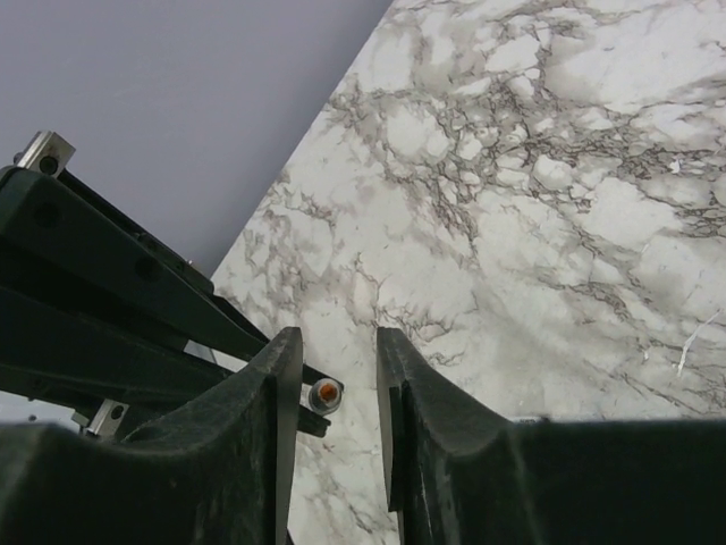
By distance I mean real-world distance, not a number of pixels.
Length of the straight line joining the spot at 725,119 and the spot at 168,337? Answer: 338 millimetres
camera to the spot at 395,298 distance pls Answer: 435 millimetres
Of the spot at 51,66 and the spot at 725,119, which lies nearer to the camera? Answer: the spot at 725,119
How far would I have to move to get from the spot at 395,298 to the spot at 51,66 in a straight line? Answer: 461 millimetres
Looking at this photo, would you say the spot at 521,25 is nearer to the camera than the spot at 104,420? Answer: no
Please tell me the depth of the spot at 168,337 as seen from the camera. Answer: 164 millimetres
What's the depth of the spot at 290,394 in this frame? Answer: 113 millimetres
